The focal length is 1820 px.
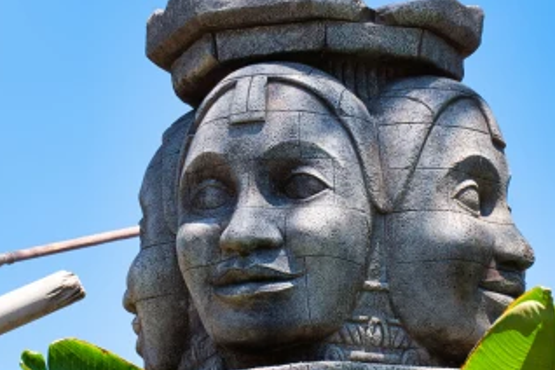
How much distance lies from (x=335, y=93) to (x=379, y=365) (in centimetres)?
103

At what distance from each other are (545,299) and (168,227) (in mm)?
4111

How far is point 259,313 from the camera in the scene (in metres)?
6.23

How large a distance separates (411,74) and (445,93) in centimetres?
27

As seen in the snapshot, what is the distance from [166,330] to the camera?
6674mm

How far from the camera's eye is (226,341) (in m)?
6.31

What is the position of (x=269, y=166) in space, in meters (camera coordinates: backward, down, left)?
(-6.42, -0.06, 0.03)

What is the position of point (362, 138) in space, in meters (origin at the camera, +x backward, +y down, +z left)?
(-6.55, -0.17, -0.30)

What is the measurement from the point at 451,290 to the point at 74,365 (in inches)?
137

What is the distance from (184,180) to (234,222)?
34 cm

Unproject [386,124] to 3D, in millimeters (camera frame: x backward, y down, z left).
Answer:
(-6673, -219, -398)

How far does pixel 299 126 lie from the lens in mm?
6412

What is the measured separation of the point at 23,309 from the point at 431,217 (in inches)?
74.8

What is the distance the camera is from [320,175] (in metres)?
6.40

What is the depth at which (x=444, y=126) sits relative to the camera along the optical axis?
6666mm

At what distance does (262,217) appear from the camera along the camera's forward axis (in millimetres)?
6288

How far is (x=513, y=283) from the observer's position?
259 inches

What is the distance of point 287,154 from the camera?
639 cm
